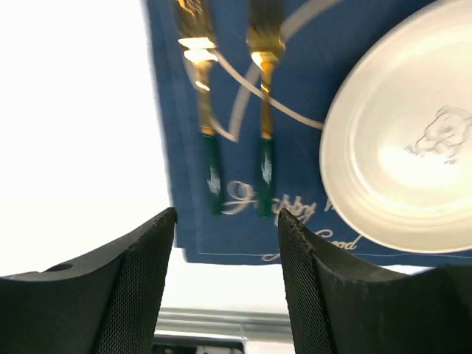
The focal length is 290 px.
Relative to where the hand is now, is the forks near (264, 110) left or right? Answer: Right for the forks near (264, 110).
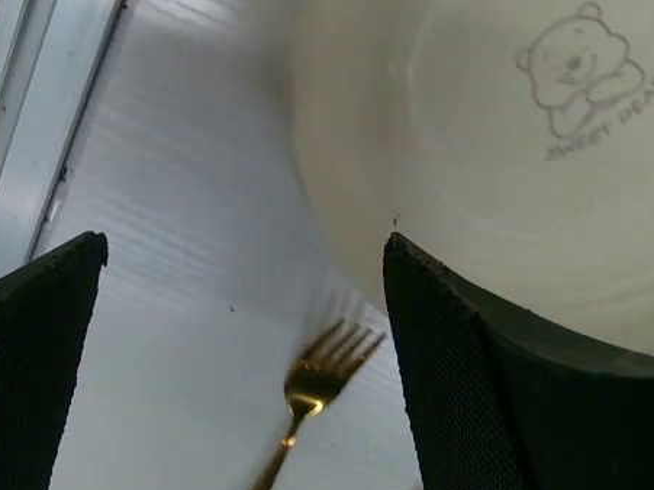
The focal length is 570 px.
Relative to where the hand is now, is the plate near (522, 70) left or right? Answer: Right for the plate near (522, 70).
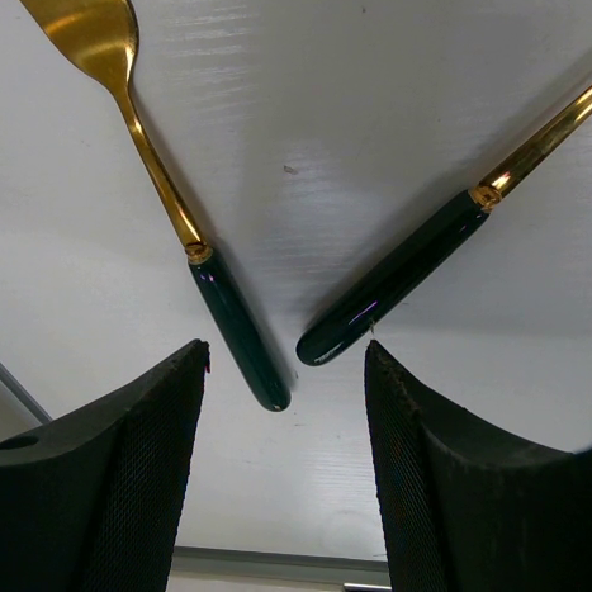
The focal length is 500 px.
Relative to where the hand is now, is the gold fork near (156, 174) left or right? Answer: Left for the gold fork near (156, 174).
